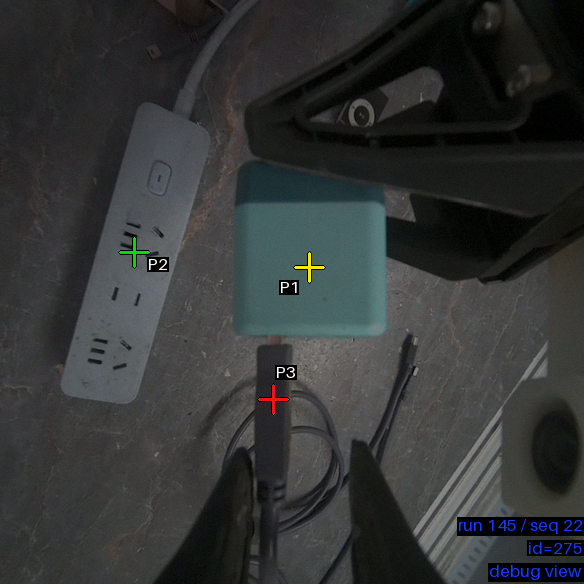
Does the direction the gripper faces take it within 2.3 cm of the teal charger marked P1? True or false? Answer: False
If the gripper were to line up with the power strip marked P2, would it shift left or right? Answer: left
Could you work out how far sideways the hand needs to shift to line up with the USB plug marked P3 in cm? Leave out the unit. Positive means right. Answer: -0.6
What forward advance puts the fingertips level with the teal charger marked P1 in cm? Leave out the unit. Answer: 1.5
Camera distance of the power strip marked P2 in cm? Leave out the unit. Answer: 20.0
